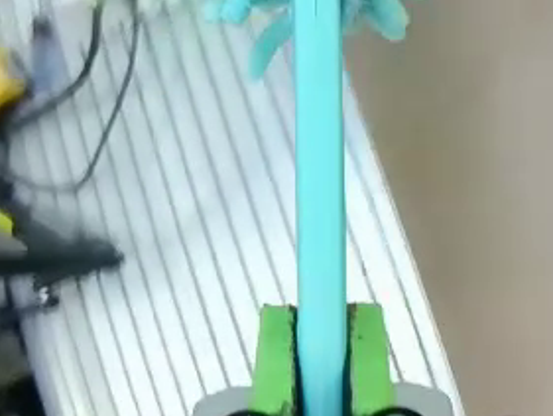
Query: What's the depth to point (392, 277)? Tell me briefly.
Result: About 561 millimetres from the camera.
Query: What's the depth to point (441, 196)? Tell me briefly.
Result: About 529 millimetres from the camera.
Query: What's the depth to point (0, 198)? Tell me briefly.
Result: About 834 millimetres from the camera.
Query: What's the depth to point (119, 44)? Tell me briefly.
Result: About 794 millimetres from the camera.
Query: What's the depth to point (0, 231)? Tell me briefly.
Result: About 808 millimetres from the camera.
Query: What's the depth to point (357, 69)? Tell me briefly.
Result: About 556 millimetres from the camera.
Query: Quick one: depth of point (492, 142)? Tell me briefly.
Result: Roughly 516 millimetres.
